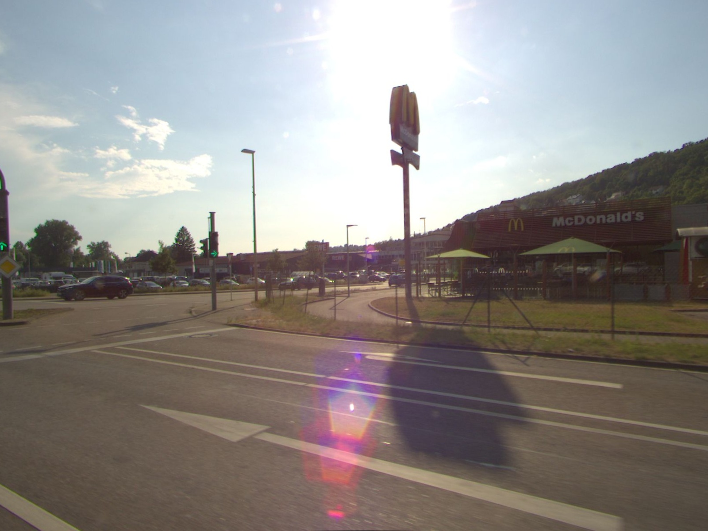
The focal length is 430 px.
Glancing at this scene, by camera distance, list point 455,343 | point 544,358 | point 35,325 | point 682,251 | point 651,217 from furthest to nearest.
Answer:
point 651,217 → point 682,251 → point 35,325 → point 455,343 → point 544,358

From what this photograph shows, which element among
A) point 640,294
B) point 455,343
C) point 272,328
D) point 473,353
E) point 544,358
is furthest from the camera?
point 640,294

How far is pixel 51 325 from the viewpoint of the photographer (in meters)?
13.6

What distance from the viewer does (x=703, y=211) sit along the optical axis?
27.2m

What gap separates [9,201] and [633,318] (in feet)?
78.9

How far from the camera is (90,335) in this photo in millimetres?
11380

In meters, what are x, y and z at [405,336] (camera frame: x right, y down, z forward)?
(1.22, 1.59, 10.10)

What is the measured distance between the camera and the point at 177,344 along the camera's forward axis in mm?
9826

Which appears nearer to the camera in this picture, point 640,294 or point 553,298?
point 640,294

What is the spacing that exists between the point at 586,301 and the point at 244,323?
56.5 feet

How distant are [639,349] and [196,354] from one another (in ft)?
27.1

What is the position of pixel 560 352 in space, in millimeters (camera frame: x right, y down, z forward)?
(3801, 1544, 7919)

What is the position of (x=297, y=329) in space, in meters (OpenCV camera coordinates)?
(-1.52, 1.65, 11.68)

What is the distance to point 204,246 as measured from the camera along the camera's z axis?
19.0m

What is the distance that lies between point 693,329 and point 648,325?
1080 millimetres

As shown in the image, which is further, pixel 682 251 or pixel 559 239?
pixel 559 239

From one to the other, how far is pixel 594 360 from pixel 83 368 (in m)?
8.70

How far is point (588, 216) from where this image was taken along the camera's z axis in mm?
30441

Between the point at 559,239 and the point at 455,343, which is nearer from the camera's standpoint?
the point at 455,343

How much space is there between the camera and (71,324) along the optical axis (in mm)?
13960

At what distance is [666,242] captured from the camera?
26974 millimetres

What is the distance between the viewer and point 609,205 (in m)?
29.8

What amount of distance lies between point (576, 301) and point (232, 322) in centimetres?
1719
